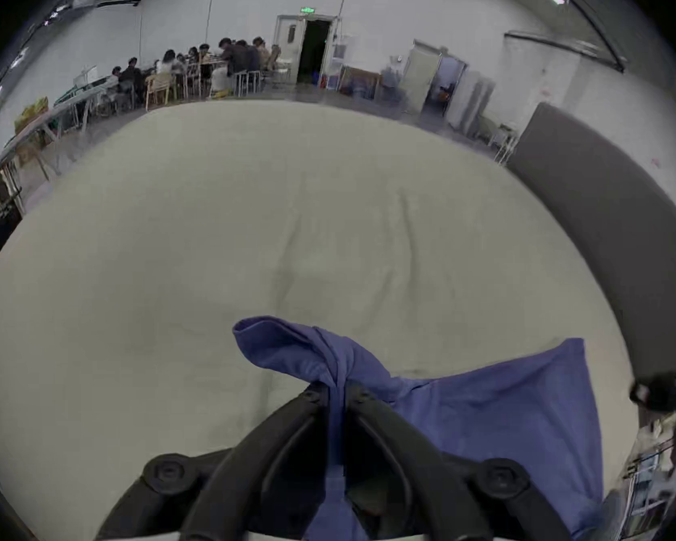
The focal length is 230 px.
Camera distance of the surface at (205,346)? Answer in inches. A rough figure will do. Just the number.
7
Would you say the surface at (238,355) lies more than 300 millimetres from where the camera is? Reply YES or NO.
NO.
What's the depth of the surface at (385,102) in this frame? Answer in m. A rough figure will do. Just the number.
4.86
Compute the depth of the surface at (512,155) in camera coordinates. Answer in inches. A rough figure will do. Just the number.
38
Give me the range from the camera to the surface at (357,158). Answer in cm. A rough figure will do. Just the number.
49
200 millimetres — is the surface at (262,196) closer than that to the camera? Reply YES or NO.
NO.
